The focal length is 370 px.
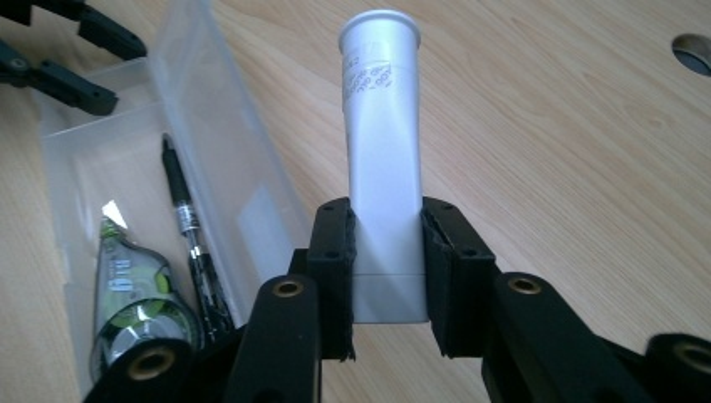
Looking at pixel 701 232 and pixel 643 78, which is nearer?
pixel 701 232

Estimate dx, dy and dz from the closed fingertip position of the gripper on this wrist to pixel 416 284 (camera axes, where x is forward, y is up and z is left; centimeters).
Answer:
(-2.5, -1.3, -0.6)

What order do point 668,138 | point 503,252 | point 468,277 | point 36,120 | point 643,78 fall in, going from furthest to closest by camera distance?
point 643,78
point 668,138
point 36,120
point 503,252
point 468,277

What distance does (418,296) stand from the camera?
0.284ft

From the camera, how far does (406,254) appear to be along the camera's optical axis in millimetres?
88

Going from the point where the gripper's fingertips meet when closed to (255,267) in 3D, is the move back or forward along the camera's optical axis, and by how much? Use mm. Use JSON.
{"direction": "forward", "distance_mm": 92}

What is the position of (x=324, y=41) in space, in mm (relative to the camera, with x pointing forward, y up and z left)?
(283, 125, 24)

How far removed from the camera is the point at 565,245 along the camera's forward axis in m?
0.220

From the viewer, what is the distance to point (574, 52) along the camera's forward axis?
0.960ft

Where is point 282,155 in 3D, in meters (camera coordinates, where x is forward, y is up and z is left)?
(0.236, 0.030, 0.047)

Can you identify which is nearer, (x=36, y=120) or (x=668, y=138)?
(x=36, y=120)

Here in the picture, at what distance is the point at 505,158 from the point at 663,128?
0.418 feet

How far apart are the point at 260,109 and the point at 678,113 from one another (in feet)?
1.009

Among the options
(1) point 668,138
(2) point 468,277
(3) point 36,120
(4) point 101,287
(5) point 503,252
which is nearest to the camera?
(2) point 468,277

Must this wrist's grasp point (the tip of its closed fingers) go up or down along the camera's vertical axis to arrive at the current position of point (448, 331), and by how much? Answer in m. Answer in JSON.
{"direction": "down", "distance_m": 0.020}

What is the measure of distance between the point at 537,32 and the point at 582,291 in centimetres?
21.3

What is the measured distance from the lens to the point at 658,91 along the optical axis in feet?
0.916

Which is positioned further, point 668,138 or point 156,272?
point 668,138

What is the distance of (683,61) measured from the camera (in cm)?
30.0

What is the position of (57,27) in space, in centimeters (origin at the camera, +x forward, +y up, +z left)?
(27.5, 13.2, 22.6)

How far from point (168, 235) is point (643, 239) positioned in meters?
0.287

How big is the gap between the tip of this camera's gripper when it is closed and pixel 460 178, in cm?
13.9

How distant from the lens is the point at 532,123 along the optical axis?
0.851 feet

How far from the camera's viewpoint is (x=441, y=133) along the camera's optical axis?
0.821 ft

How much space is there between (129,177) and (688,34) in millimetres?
450

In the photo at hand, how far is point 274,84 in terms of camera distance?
0.262 metres

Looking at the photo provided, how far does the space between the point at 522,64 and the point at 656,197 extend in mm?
132
